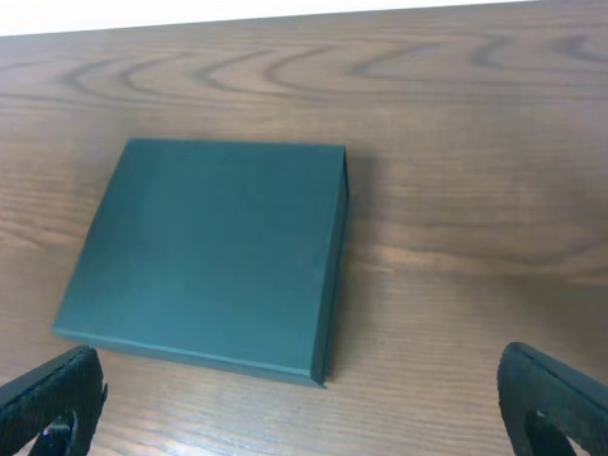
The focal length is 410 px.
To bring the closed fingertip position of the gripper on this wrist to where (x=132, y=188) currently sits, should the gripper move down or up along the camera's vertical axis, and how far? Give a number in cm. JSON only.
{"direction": "up", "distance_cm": 6.8}

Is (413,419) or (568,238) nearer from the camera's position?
(413,419)

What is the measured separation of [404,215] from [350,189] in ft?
0.197

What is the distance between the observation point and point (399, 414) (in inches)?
12.56

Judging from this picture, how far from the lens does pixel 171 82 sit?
52.1 cm

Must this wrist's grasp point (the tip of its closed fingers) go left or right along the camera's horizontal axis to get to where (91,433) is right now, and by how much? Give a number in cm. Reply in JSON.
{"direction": "left", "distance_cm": 4.5}

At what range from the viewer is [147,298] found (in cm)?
29.7

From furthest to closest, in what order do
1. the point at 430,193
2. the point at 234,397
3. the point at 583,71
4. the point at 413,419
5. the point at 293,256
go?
the point at 583,71 > the point at 430,193 > the point at 234,397 > the point at 413,419 > the point at 293,256

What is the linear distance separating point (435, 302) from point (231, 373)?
0.185 meters

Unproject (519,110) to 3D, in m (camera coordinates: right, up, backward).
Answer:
(0.221, 0.120, -0.423)

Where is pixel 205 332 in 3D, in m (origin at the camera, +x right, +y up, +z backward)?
(-0.067, -0.071, -0.279)

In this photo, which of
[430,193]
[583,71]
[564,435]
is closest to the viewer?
[564,435]

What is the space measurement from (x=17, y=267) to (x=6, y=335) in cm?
7.3

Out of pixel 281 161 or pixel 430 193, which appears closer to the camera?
pixel 281 161

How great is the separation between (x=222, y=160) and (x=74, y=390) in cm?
27.8

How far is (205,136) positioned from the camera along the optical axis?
47.3 cm

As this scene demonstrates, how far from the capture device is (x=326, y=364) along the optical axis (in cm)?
33.1

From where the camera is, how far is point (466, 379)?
0.323m

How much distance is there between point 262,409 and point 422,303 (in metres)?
0.160

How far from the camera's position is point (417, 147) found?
423mm

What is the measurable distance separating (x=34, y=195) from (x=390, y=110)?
1.383 feet

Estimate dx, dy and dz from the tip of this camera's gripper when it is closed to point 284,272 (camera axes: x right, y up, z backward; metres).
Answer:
(-0.011, 0.003, -0.195)

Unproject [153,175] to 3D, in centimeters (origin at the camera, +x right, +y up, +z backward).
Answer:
(-12.9, 4.5, -34.9)

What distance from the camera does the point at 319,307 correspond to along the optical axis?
0.275m

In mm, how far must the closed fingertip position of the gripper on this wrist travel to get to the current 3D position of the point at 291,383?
262

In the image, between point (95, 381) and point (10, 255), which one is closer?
point (95, 381)

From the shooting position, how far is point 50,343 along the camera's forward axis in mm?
388
